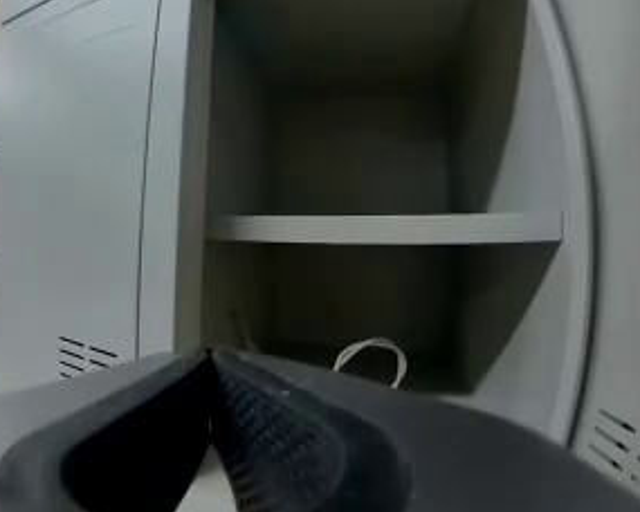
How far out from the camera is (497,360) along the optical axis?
1.197ft

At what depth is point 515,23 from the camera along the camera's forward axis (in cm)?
24.5

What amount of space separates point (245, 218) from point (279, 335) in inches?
16.22

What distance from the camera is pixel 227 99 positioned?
31.1 centimetres

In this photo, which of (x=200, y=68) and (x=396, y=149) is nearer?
(x=200, y=68)

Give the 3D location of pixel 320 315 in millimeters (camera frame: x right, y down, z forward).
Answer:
(1, 105, 623)

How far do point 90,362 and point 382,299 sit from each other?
0.470 meters

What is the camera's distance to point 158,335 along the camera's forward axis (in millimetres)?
219

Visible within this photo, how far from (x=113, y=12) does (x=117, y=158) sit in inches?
5.57

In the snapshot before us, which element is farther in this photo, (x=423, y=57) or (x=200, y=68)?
(x=423, y=57)

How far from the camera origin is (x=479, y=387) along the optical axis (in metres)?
0.411

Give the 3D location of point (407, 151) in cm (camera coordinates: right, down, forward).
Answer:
(15.2, -16.9, 56.8)

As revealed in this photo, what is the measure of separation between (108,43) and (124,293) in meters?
0.211

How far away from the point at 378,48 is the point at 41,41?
0.405 meters

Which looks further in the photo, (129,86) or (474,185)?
(474,185)

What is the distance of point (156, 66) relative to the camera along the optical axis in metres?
0.205

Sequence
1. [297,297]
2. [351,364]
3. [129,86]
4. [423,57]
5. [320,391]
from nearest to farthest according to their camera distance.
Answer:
[320,391] < [129,86] < [423,57] < [351,364] < [297,297]

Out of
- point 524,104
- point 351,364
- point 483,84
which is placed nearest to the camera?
point 524,104

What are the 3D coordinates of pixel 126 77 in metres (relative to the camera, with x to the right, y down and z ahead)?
(-0.146, -0.137, 0.209)

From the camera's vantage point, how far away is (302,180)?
1.941ft

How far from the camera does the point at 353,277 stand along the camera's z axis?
611 millimetres

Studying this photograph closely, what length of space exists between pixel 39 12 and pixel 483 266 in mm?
590

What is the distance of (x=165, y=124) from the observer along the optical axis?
0.208 meters
